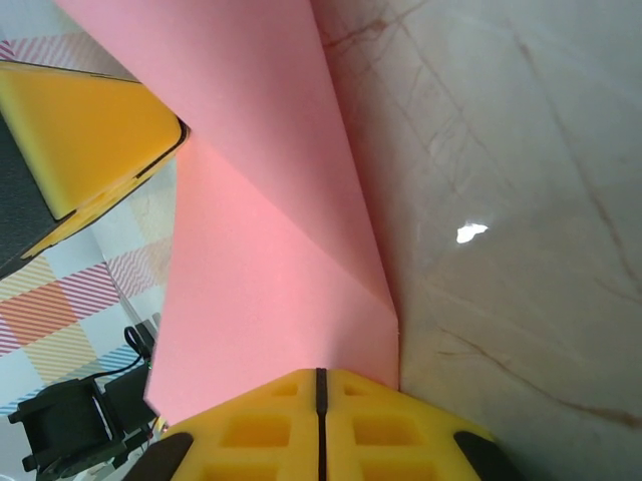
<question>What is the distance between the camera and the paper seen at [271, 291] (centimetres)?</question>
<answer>About 9.9 cm.</answer>
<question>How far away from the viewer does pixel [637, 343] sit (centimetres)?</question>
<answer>About 3.9 cm.</answer>
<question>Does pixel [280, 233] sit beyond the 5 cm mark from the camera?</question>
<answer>Yep.</answer>
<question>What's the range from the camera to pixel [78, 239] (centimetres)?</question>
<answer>About 64.9 cm.</answer>
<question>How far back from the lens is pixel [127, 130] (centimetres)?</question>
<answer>About 9.8 cm.</answer>
